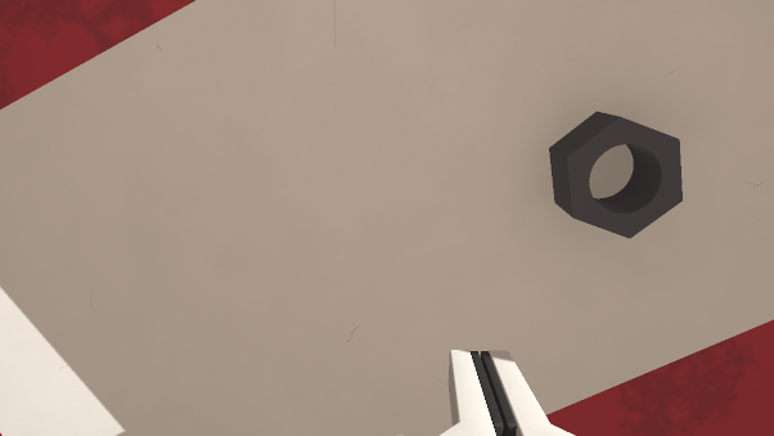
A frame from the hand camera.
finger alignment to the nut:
Right by 7 cm and up by 4 cm.
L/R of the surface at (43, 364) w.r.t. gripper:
Left.
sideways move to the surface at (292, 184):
Left by 6 cm.
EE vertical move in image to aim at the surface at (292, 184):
Up.
